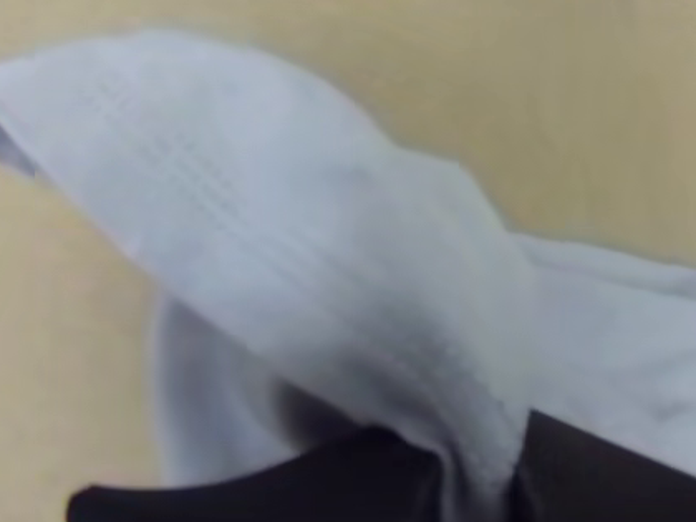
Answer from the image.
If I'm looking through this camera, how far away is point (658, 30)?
From the lens, point (658, 30) is about 311 mm away.
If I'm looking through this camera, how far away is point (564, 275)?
From the lens, point (564, 275) is about 236 mm away.
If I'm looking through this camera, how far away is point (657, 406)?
From the lens, point (657, 406) is about 216 mm away.
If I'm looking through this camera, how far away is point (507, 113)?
From the lens, point (507, 113) is about 279 mm away.
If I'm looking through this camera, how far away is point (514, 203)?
From the lens, point (514, 203) is about 271 mm away.
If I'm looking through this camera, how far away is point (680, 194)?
From the lens, point (680, 194) is about 293 mm away.
